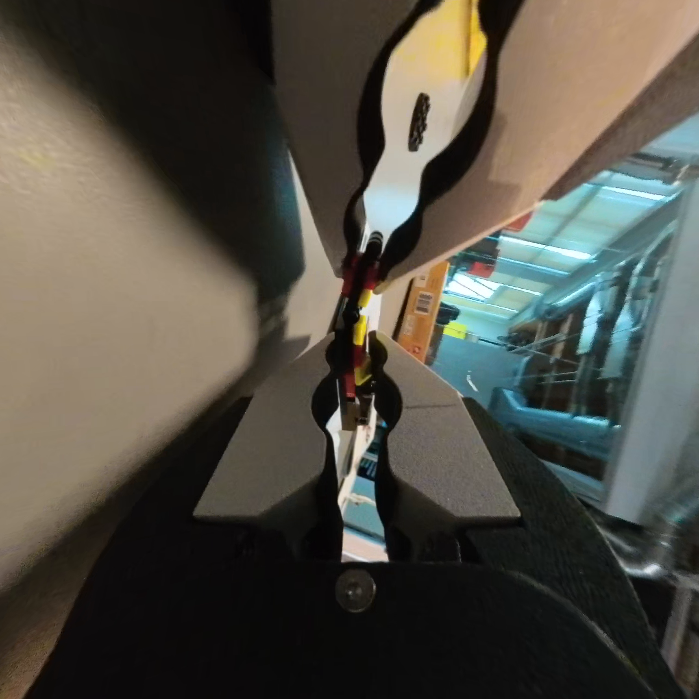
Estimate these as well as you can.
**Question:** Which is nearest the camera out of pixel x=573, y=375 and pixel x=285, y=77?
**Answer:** Pixel x=285, y=77

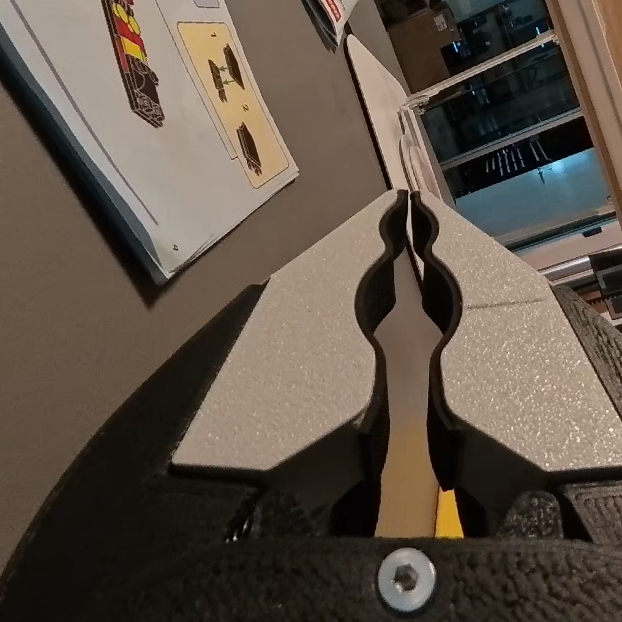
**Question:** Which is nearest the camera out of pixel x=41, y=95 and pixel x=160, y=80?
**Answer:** Pixel x=41, y=95

